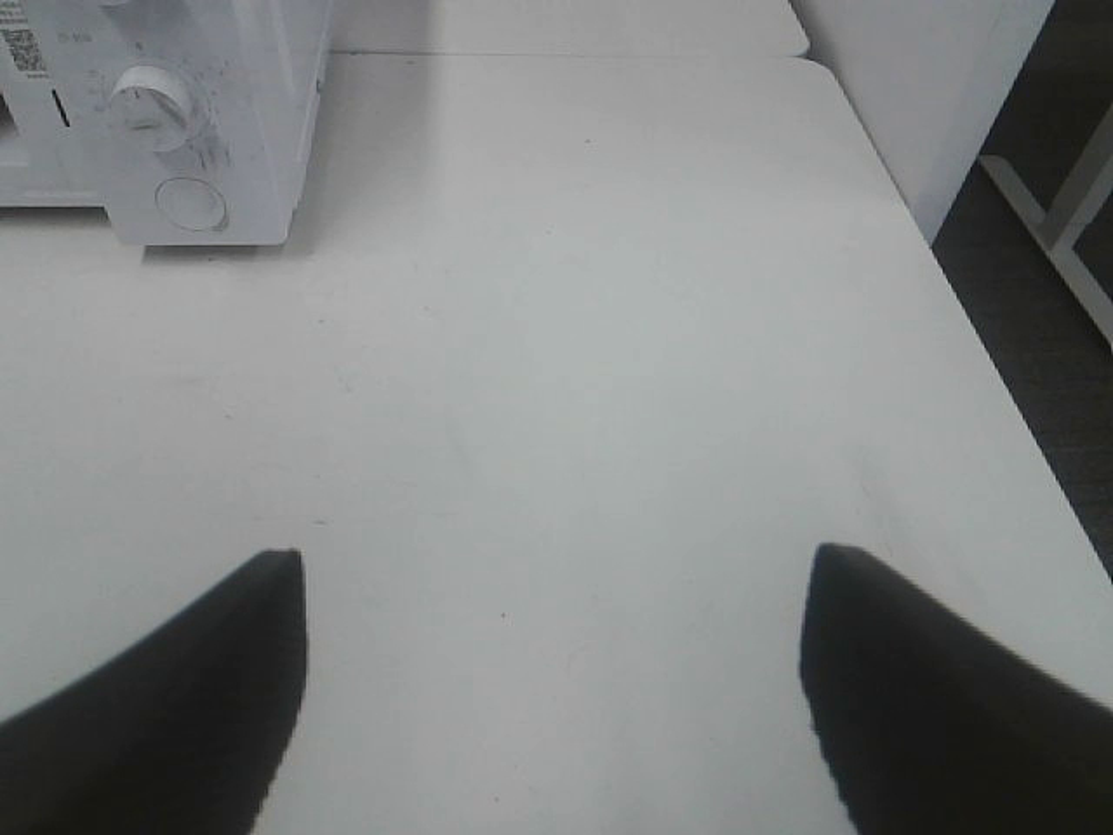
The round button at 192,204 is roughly 36mm across.
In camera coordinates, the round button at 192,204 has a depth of 476mm.
